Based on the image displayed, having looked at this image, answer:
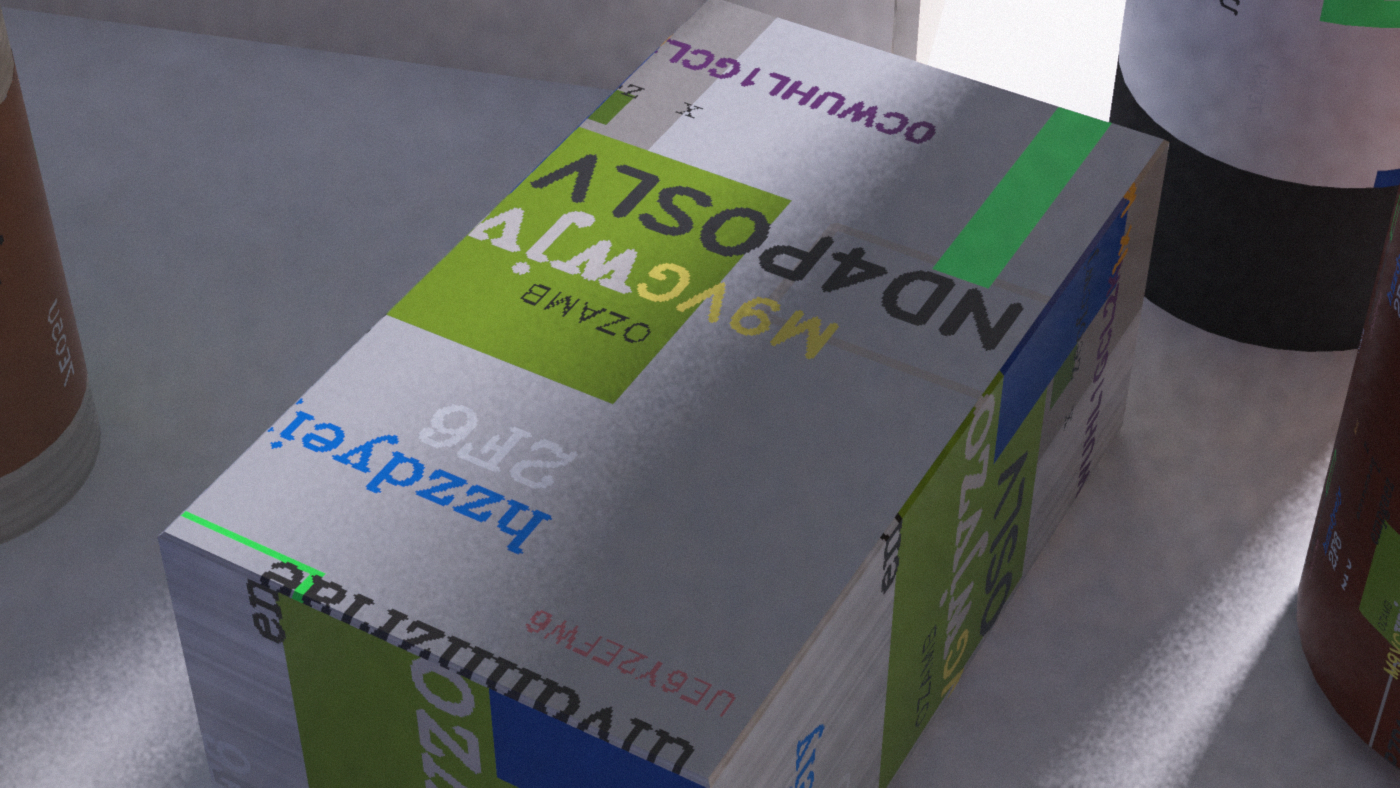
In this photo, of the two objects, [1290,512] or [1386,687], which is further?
[1290,512]

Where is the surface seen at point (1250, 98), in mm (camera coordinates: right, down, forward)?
(99, -53, 426)

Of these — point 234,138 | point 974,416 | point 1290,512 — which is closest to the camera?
point 974,416

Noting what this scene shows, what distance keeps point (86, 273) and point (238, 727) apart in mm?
155

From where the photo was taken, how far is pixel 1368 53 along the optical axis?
1.353 ft

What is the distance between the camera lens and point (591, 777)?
31.1 centimetres

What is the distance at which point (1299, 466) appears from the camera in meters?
0.436

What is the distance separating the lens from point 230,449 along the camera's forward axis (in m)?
0.439

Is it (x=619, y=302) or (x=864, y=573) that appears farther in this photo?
(x=619, y=302)

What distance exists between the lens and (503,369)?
13.99 inches

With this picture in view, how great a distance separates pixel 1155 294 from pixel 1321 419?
0.043 m

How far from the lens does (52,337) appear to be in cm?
41.0

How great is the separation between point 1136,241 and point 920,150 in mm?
41

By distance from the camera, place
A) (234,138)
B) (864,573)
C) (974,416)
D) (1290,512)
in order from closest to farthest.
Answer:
(864,573) → (974,416) → (1290,512) → (234,138)

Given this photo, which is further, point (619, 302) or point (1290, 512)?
point (1290, 512)

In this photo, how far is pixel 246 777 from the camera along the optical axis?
36.1cm

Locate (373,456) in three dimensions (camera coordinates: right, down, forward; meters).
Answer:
(-0.047, 0.009, 0.342)

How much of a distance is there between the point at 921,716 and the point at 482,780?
0.087 metres

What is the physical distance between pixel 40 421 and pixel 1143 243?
194 mm

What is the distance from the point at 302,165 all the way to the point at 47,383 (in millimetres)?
107

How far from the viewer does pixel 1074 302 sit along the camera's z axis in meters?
0.378

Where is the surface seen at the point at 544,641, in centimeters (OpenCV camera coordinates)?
(-2.1, 3.3, 31.6)

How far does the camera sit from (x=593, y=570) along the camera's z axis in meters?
0.325
